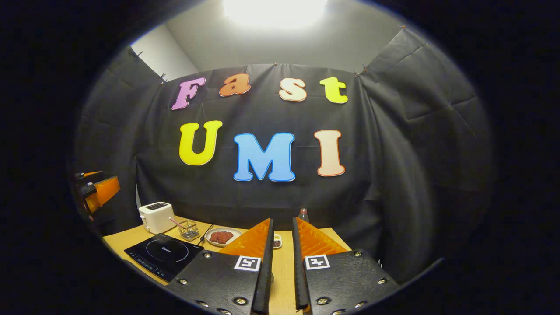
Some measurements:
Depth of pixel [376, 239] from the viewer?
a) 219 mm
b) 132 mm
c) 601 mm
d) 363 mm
c)
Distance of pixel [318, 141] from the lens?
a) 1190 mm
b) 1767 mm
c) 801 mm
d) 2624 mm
c)
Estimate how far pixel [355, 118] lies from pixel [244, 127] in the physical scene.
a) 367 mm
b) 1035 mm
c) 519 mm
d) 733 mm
d)
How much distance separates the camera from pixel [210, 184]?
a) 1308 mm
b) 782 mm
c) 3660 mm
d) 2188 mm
b)
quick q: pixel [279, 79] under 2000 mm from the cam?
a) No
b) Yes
b)
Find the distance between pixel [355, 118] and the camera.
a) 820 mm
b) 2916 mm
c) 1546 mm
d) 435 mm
a)
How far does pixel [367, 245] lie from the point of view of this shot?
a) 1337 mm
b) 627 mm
b)
